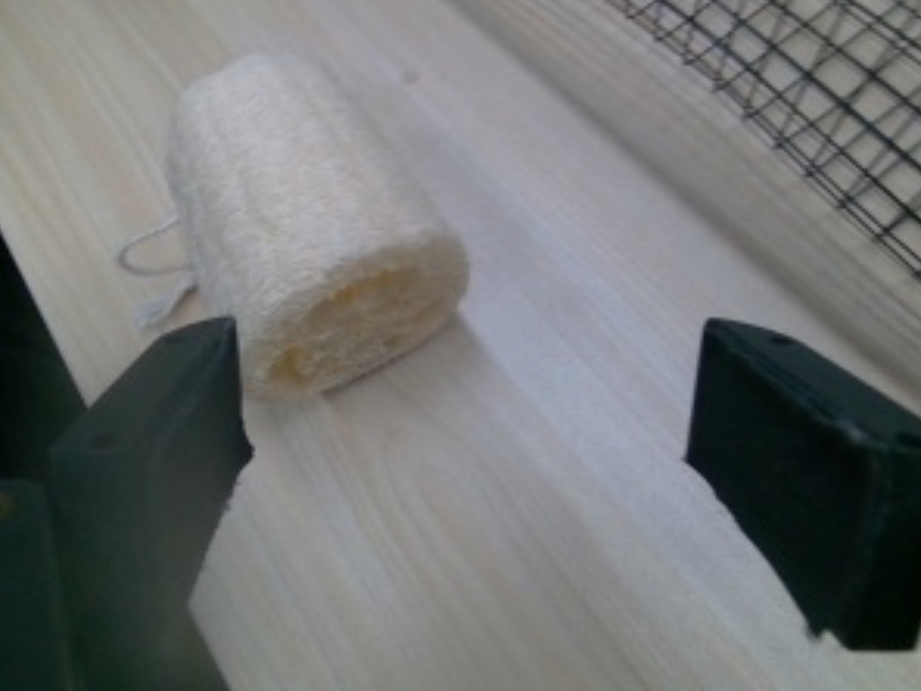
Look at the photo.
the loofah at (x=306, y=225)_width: 55 mm
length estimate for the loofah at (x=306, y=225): 90 mm
